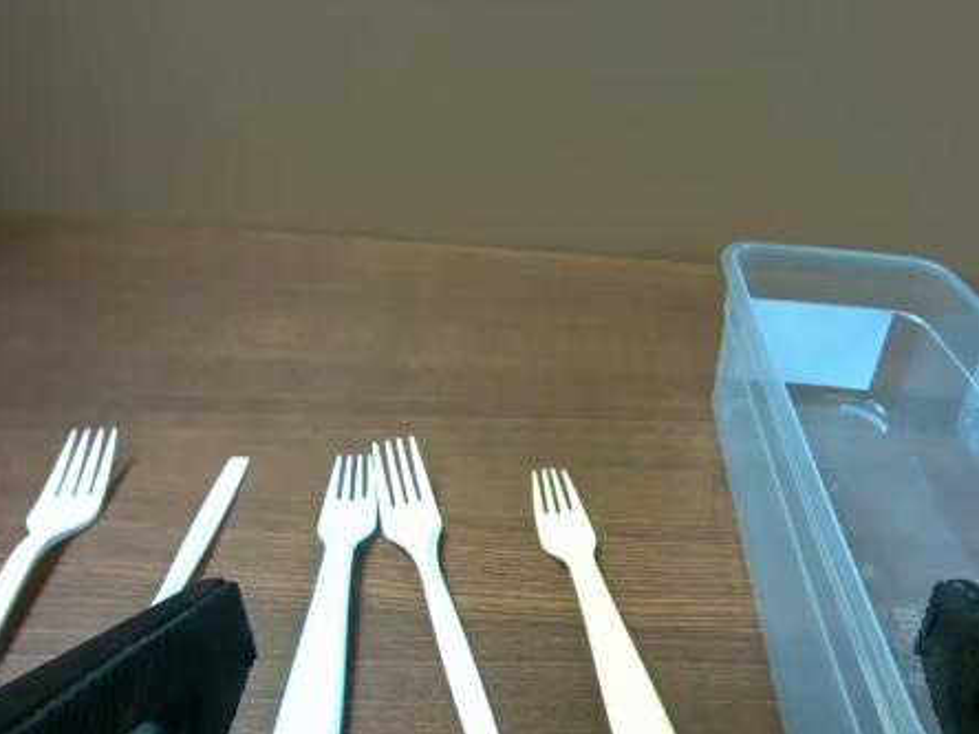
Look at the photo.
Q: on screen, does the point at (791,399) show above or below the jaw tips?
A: above
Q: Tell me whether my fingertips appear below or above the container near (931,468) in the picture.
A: below
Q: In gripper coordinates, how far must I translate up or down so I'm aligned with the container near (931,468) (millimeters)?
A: down 162
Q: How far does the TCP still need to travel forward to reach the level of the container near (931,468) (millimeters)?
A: 268
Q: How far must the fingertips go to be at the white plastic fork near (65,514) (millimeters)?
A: 331
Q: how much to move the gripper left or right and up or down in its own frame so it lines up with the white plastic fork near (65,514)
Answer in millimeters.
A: left 239; down 132
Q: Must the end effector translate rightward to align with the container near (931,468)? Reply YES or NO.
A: YES
